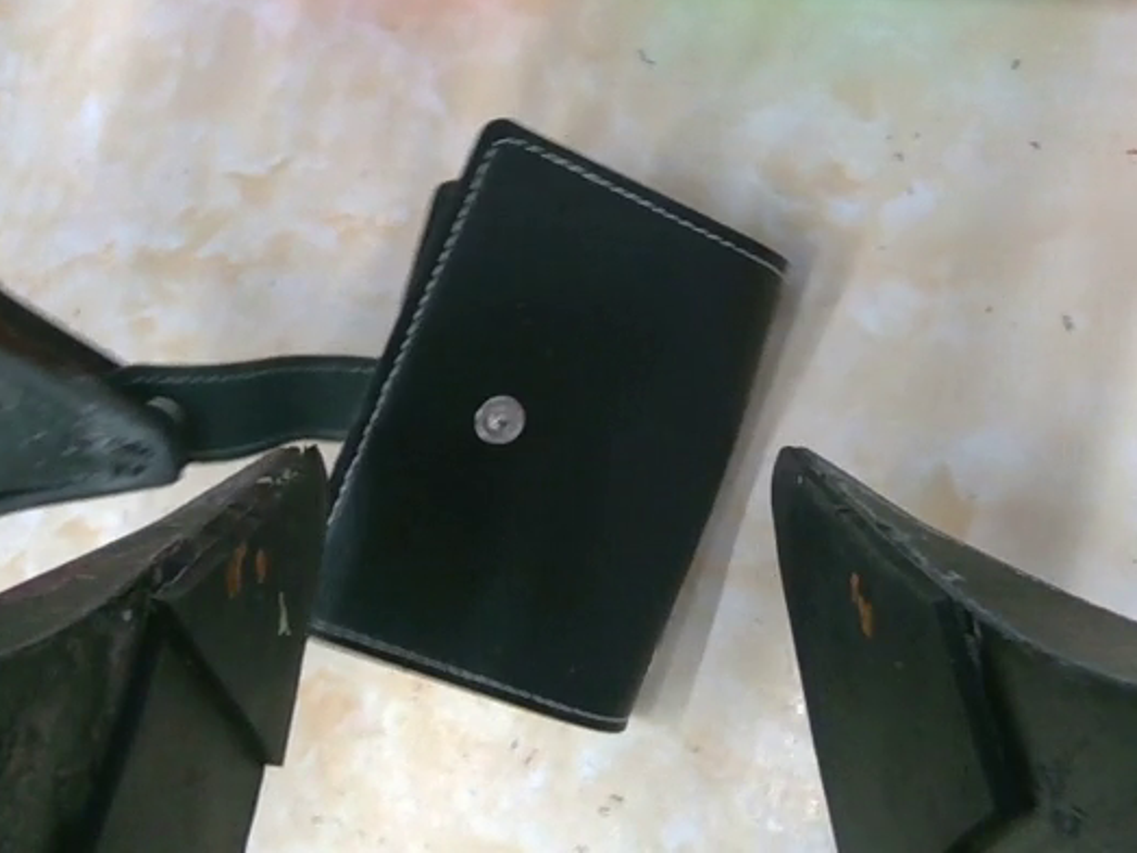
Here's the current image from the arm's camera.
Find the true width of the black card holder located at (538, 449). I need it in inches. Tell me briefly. The breadth of the black card holder located at (538, 449) is about 2.8 inches.
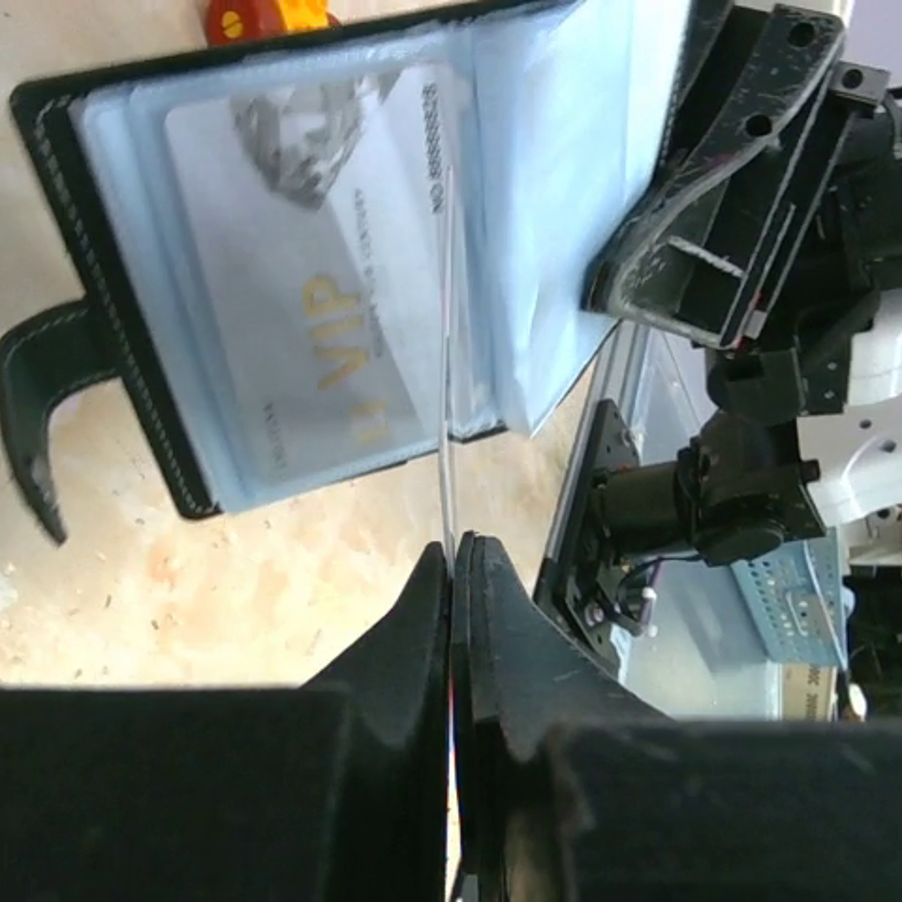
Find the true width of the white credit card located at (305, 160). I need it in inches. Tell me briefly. The breadth of the white credit card located at (305, 160) is about 1.9 inches.
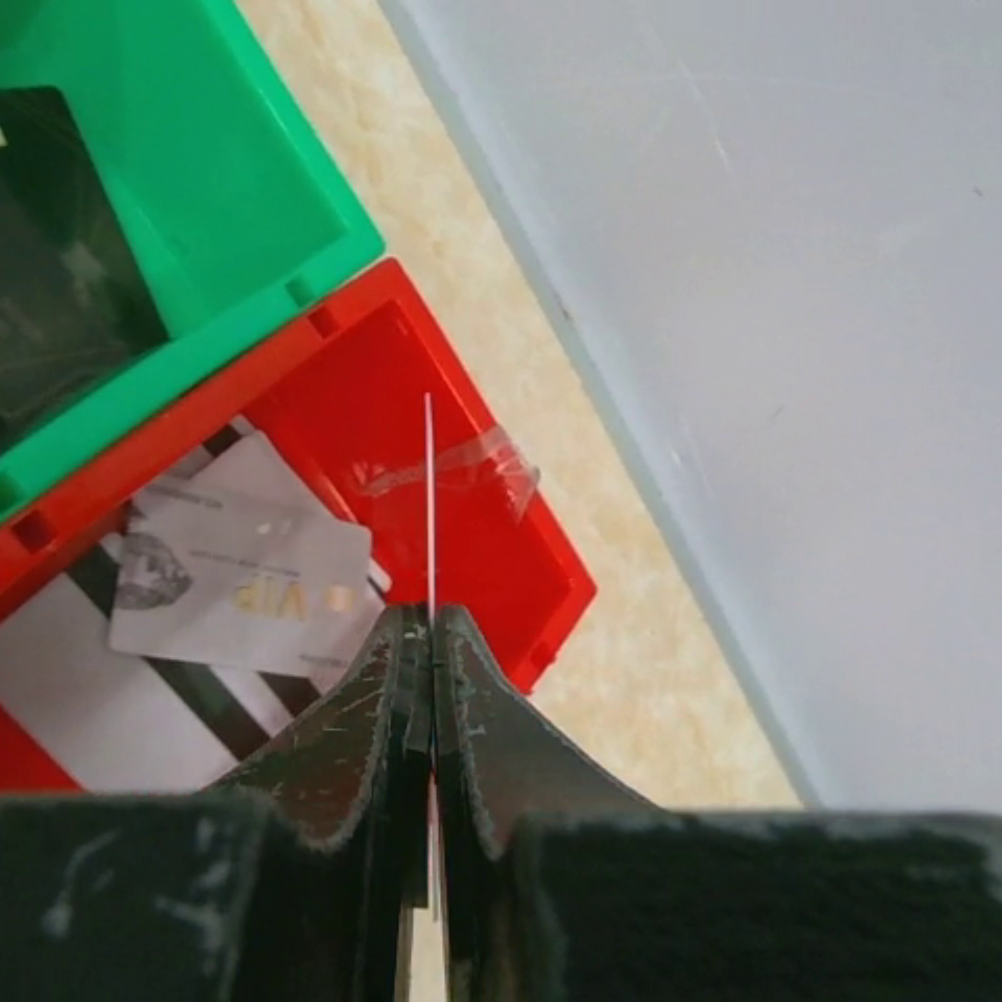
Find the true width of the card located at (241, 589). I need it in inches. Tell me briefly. The breadth of the card located at (241, 589) is about 2.1 inches.
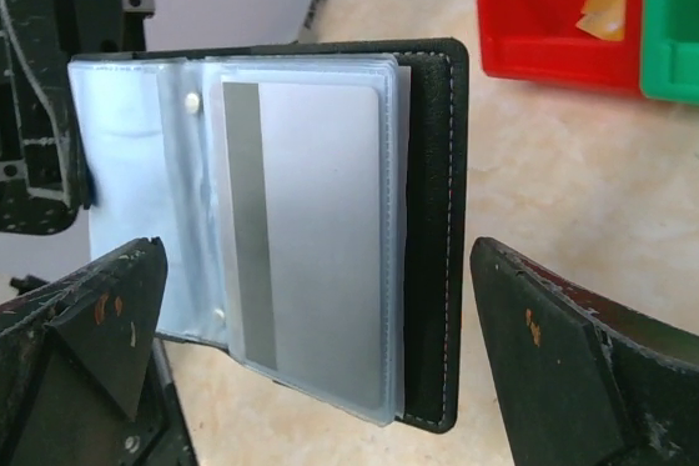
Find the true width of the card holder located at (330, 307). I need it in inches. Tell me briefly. The breadth of the card holder located at (330, 307) is about 3.7 inches.
